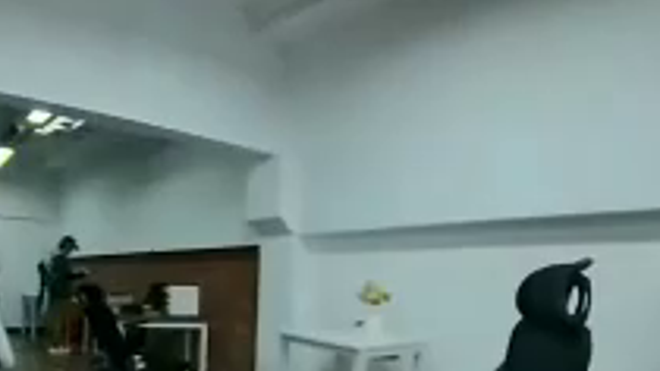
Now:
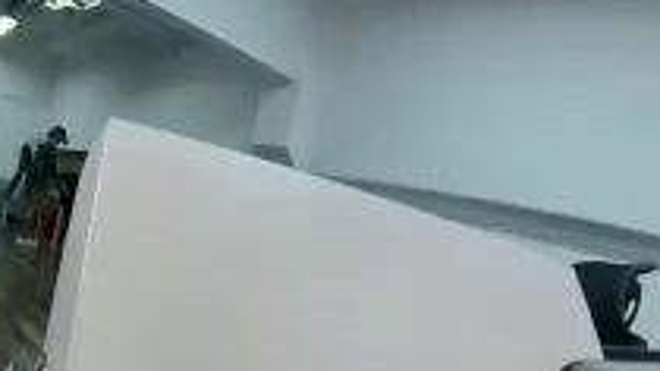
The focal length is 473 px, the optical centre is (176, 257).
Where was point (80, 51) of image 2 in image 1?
[76, 163]
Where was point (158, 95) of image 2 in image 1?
[156, 189]
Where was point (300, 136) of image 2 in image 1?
[290, 203]
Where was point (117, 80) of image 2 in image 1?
[116, 182]
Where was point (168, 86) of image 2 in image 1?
[162, 180]
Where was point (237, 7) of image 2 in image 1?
[205, 103]
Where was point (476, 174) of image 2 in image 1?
[456, 201]
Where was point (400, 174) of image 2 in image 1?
[388, 218]
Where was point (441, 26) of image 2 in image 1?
[392, 73]
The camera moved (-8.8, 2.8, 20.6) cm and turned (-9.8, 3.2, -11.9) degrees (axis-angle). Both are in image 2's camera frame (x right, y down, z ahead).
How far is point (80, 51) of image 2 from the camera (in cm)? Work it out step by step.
Match in image 1: (76, 163)
Lens distortion: too large to triangulate
Depth by eye ≈ 569.4 cm
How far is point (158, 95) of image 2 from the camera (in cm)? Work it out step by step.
Match in image 1: (156, 189)
Lens distortion: small
With the camera's turn undone = (156, 189) rotated by (9.8, -3.2, 11.9) degrees = (152, 98)
Shift in x = 152 - 158 = -6 px, too small to triangulate
Depth by eye ≈ 499.3 cm
